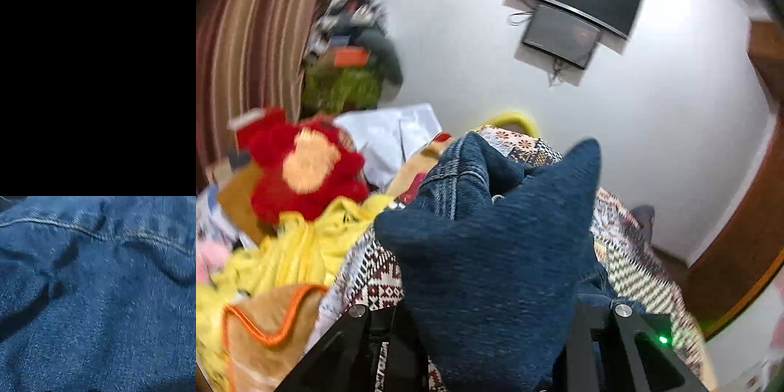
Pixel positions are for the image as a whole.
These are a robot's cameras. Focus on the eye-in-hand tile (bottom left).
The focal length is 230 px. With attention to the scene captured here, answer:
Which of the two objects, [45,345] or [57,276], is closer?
[45,345]

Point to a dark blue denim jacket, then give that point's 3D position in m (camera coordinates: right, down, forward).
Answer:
(105, 291), at (0.004, -0.001, 0.130)

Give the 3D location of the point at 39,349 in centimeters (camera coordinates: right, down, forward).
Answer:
(-3.1, 2.9, 11.7)

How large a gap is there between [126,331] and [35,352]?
50mm

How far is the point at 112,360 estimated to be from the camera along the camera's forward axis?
0.11 m

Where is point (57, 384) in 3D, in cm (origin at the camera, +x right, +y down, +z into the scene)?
(-2.0, 4.6, 10.8)

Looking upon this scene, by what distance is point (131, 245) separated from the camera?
5.75 inches

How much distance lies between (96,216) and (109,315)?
7.4 centimetres

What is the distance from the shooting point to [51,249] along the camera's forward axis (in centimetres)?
14.5

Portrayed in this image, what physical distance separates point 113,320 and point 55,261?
0.05 m

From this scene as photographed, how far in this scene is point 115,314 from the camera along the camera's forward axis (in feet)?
0.41

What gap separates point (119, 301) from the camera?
127 millimetres

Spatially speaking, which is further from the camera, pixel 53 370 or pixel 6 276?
pixel 6 276

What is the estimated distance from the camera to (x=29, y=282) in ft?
0.44

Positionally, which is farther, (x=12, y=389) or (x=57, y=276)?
(x=57, y=276)

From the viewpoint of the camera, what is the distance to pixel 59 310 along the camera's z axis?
0.13 meters

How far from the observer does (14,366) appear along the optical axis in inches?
4.38

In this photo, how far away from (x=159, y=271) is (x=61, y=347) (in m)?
0.07
